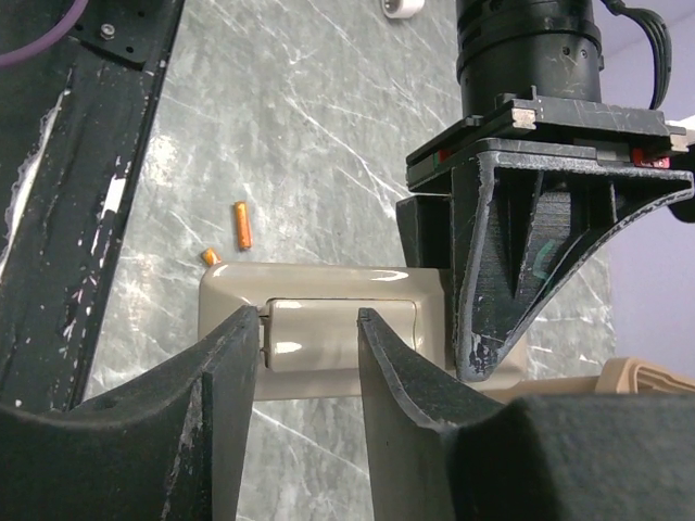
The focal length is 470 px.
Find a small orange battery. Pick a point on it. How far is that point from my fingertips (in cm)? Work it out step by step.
Where the fingertips would meet: pixel (306, 317), depth ≈ 14.9 cm
Small orange battery: pixel (243, 227), depth ≈ 42.1 cm
Forward = object depth - fingertip depth = 42.1 - 14.9 = 27.2 cm
Right of the fingertips ≈ -6.6 cm
Down from the fingertips ≈ -4.6 cm
Total distance = sqrt(forward^2 + right^2 + down^2) = sqrt(27.2^2 + (-6.6)^2 + (-4.6)^2) = 28.4 cm
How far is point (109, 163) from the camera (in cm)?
37.9
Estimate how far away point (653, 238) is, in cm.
70.8
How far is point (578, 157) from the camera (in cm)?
17.0
